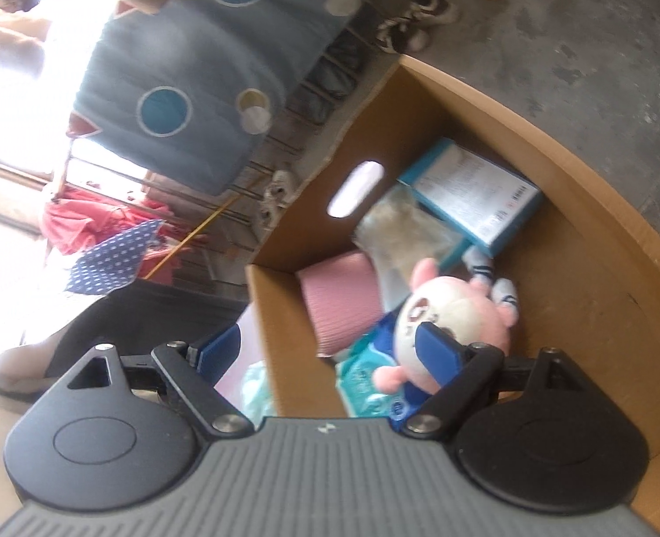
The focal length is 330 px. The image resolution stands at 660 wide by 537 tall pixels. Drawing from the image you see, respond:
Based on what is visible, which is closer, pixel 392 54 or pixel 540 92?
pixel 540 92

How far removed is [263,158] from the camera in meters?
1.434

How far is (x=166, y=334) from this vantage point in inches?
35.81

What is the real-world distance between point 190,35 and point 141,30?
19.1cm

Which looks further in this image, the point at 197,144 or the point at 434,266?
the point at 197,144

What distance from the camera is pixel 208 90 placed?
104.3 cm

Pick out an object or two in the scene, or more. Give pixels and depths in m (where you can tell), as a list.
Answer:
- grey floor (586, 47)
- plush toy (467, 307): 0.218 m

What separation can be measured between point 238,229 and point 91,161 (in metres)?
0.828

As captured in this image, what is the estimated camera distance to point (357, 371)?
31.5 cm

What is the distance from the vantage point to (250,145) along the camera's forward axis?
4.205 ft

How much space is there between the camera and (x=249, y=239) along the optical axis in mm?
1578

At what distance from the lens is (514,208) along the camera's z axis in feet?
0.781

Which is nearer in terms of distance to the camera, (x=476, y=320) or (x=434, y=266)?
(x=476, y=320)

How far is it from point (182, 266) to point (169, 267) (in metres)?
0.071

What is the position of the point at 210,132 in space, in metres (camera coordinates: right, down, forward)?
(-0.481, -0.544, 1.178)

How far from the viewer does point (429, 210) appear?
0.318 meters

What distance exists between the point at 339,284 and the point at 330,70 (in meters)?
1.124

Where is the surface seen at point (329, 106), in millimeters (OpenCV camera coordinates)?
(-3, -690, 1280)
